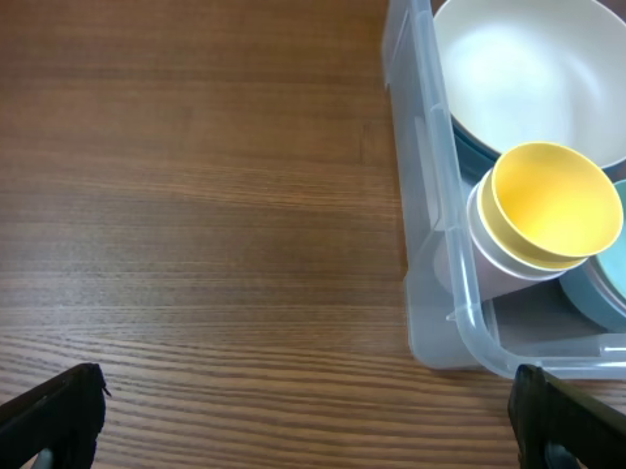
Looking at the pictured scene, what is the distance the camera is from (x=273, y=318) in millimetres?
326

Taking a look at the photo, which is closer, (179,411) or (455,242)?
(455,242)

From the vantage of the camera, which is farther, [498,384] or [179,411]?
[498,384]

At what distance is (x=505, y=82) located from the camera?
1.343ft

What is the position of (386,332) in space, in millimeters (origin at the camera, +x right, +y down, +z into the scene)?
(57, 77, 330)

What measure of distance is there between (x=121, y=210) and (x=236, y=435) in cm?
20.2

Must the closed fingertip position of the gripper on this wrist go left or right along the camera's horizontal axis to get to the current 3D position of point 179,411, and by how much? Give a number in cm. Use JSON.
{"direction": "left", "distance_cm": 9.2}

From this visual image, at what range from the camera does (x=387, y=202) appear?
1.241 ft

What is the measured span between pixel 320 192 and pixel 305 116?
85 mm

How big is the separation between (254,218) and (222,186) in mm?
42

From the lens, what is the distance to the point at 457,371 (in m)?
0.322

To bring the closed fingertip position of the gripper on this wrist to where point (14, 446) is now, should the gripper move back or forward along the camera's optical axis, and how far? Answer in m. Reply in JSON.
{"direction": "back", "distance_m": 0.028}

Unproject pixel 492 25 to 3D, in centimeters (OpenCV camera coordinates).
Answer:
(17.3, -20.2, 40.7)

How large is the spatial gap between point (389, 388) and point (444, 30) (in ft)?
1.045

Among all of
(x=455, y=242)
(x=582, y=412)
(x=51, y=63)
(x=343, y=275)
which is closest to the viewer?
(x=582, y=412)

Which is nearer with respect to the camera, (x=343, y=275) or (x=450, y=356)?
(x=450, y=356)

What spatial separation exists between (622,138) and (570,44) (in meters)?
0.110

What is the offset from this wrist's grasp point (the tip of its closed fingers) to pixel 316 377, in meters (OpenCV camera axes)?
(0.004, 0.071, 0.216)

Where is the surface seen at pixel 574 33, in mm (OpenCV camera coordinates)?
(246, -189, 396)

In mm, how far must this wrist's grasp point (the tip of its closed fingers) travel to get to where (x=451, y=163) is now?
185

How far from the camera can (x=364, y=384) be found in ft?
1.023

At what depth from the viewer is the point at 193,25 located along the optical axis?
17.66 inches

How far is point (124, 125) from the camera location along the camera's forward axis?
15.25 inches

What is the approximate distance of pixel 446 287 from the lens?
0.765 feet

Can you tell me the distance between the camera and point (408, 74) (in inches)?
14.20

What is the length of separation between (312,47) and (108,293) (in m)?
0.317

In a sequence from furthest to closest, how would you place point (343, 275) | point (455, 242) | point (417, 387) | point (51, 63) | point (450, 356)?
1. point (51, 63)
2. point (343, 275)
3. point (417, 387)
4. point (450, 356)
5. point (455, 242)
